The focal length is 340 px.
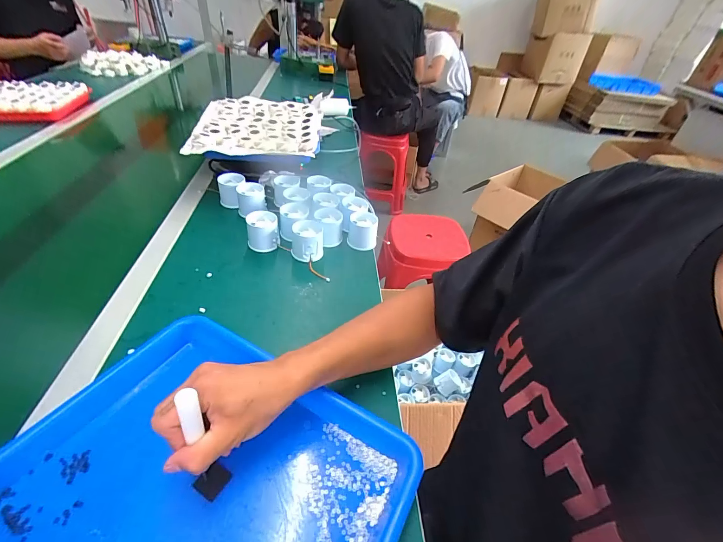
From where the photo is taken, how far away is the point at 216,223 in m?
0.650

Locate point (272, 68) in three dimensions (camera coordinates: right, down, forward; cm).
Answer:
(-50.2, -113.6, 188.4)

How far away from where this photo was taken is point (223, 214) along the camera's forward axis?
2.213ft

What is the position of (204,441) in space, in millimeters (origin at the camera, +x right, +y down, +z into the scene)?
(-130, 141, 276)

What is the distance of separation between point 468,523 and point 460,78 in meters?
2.175

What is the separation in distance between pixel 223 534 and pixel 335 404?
0.143 metres

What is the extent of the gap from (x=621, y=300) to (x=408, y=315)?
0.740ft

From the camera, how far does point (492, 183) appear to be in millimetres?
1464

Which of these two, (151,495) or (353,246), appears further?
(353,246)

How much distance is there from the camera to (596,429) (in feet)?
0.620

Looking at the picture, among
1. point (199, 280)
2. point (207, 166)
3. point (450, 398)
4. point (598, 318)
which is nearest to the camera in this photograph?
point (598, 318)

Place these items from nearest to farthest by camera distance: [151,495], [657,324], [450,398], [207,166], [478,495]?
[657,324] → [478,495] → [151,495] → [207,166] → [450,398]

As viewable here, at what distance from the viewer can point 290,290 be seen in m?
0.521

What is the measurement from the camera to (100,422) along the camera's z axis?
343mm

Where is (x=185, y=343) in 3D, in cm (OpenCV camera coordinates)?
(-21.5, 8.9, 41.0)

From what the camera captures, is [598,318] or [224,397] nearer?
[598,318]

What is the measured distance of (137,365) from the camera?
14.98 inches

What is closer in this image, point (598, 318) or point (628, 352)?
point (628, 352)

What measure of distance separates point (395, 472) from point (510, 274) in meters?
0.225

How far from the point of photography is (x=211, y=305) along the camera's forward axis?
481 millimetres

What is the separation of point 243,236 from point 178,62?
1.633 meters

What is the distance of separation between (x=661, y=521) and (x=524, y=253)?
181 millimetres

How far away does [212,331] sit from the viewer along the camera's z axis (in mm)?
418
